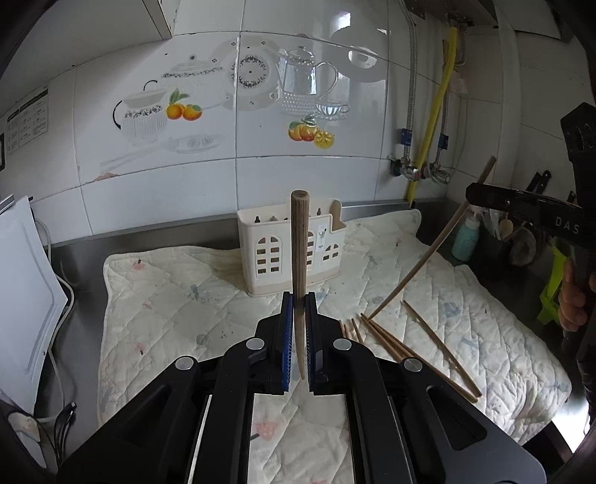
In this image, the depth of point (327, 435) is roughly 7.5 in.
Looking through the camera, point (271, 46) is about 11.8 in away.
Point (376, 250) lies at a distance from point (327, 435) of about 17.2 in.
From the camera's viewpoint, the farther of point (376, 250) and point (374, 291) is point (376, 250).
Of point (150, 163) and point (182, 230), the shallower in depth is point (150, 163).
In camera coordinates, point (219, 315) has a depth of 13.6 in.
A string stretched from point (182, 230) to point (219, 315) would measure 6.8 in.
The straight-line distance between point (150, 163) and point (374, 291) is 18.9 in.
